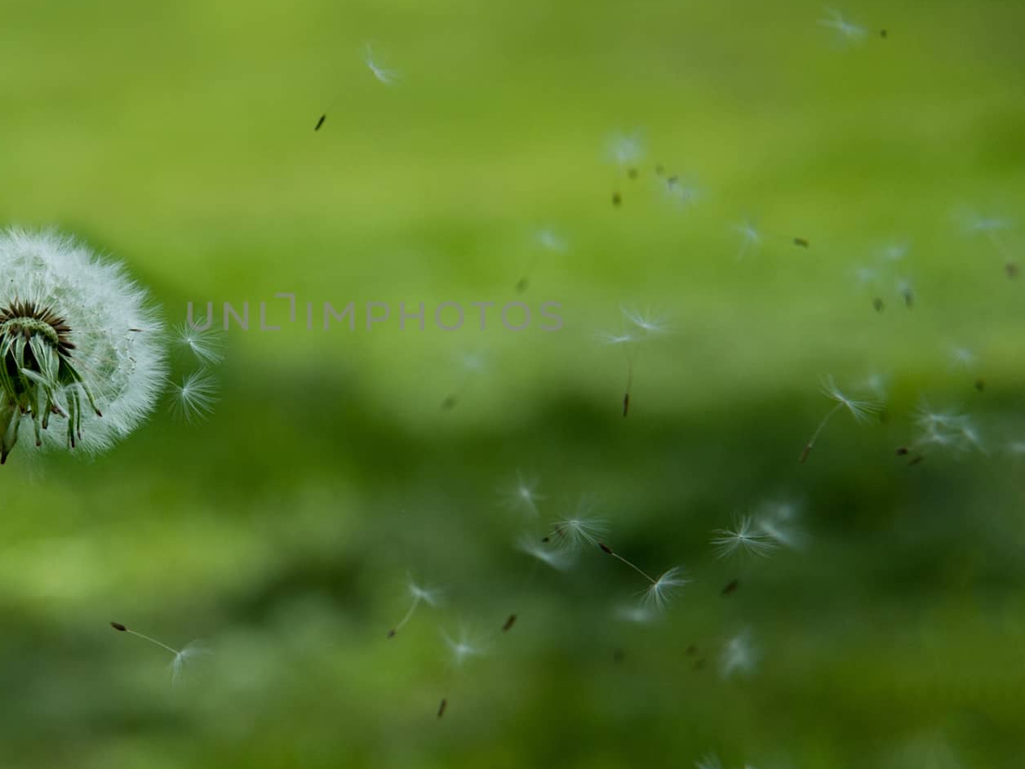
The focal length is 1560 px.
> Which is at a greater distance from the camera, the surface at (494, 87) or the white dandelion puff?
A. the surface at (494, 87)
B. the white dandelion puff
A
> Let me know the depth of the dandelion seed at (175, 652).
A. 5.1 in
B. 10.8 in
B
> How far is the surface at (456, 430) from where the picture was taken?
A. 39.0 in
B. 11.2 in
C. 72.8 in
D. 20.9 in
B
> I'm checking: the surface at (987, 544) further than 7 in from the camera?
A. No
B. Yes
B
